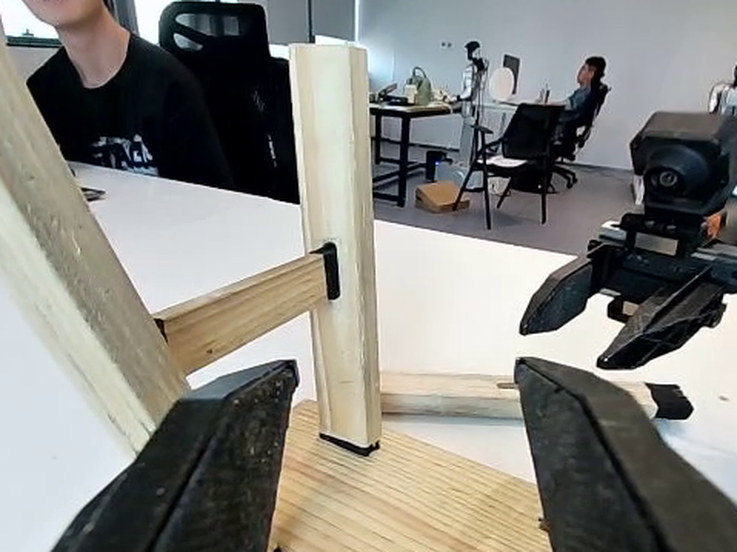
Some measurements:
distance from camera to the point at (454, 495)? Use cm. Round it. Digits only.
23
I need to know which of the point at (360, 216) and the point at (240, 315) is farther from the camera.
point at (360, 216)
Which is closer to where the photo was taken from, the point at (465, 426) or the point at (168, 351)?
point at (168, 351)
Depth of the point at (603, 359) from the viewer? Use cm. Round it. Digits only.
21
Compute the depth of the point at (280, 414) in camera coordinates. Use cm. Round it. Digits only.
9
